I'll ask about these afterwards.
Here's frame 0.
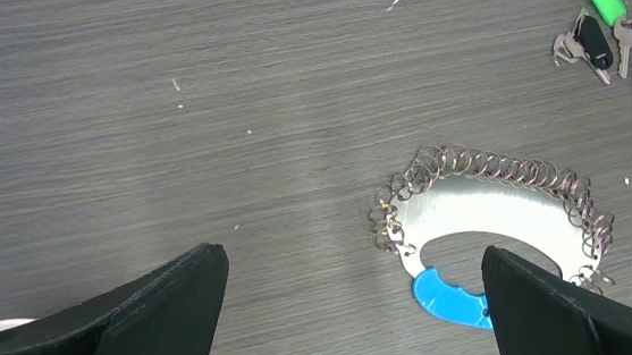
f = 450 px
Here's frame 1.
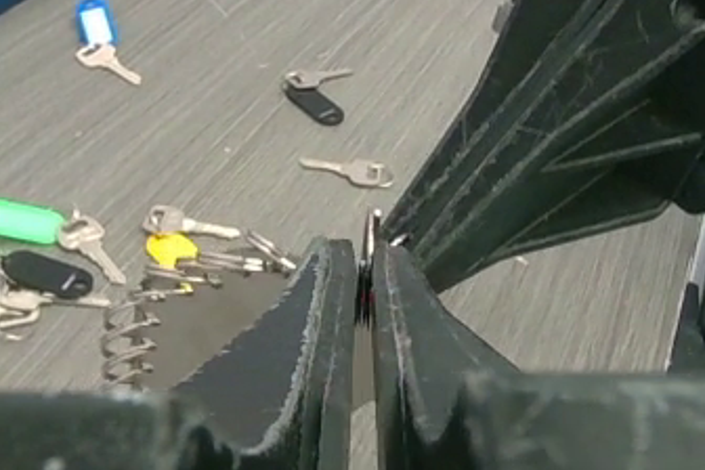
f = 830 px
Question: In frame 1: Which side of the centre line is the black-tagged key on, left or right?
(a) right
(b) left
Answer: (b) left

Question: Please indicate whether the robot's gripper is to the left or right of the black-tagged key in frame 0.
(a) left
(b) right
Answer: (a) left

